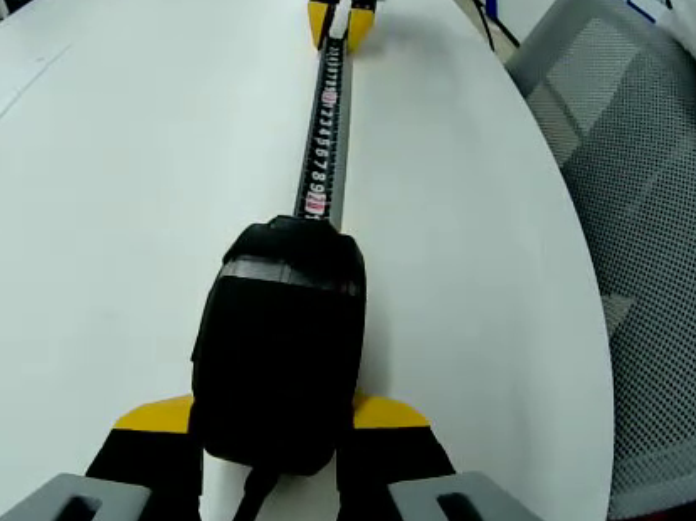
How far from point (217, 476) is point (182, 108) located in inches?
10.35

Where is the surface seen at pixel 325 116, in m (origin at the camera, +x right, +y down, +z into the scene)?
(-0.014, -0.104, 0.243)

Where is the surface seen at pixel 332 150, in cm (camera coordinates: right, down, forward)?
(-0.9, -7.2, 22.7)

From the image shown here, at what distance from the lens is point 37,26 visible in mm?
392

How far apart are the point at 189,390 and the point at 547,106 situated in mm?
418

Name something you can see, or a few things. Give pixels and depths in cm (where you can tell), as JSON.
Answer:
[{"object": "numbered blade", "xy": [323, 111], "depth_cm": 24.6}, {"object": "black tape measure case", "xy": [278, 336], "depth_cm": 8.2}, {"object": "grey mesh chair", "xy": [669, 210]}]

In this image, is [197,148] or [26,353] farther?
[197,148]

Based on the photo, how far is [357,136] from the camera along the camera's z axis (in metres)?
0.24

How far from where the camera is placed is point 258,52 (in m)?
0.30

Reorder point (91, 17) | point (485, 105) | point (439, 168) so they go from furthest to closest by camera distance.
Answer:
1. point (91, 17)
2. point (485, 105)
3. point (439, 168)

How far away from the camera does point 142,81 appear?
26.7 centimetres

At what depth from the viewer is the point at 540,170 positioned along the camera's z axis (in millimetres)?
253

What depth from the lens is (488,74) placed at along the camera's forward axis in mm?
324

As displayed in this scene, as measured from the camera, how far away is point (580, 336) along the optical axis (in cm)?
18.6

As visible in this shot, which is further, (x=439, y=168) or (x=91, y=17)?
(x=91, y=17)

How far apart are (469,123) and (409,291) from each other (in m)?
0.17

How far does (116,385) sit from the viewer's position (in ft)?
0.46

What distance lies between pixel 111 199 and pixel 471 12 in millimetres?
3062
